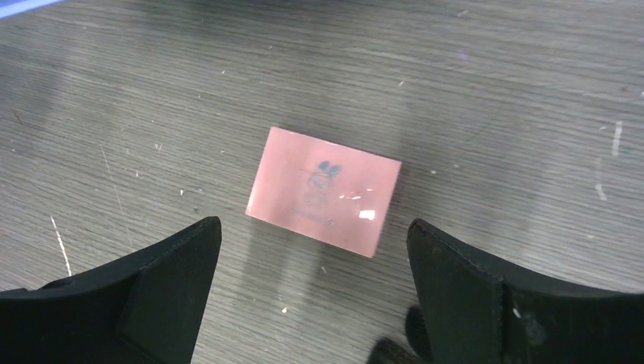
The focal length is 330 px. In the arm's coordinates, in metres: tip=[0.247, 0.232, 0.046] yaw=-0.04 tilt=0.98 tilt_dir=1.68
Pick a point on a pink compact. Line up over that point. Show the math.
Pink compact: pixel (325, 183)
Going straight down, the gripper lands at: (324, 224)
Offset right in the picture ≈ 0.001 m
Offset up in the picture ≈ 0.022 m
Picture right, in the arm's axes = (cos(yaw), sin(yaw)) = (cos(-0.04), sin(-0.04)) = (0.999, -0.040)
Picture up, in the arm's axes = (-sin(yaw), cos(yaw)) = (0.040, 0.999)
Move = offset right × picture right + offset up × picture up = 0.001 × (0.999, -0.040) + 0.022 × (0.040, 0.999) = (0.002, 0.022) m
Target = tip + move = (0.247, 0.232) + (0.002, 0.022) = (0.249, 0.254) m
Length of the move = √(0.002² + 0.022²) = 0.022 m
Lined up to begin with (within 0.02 m)? 0.022 ≥ 0.02, so no
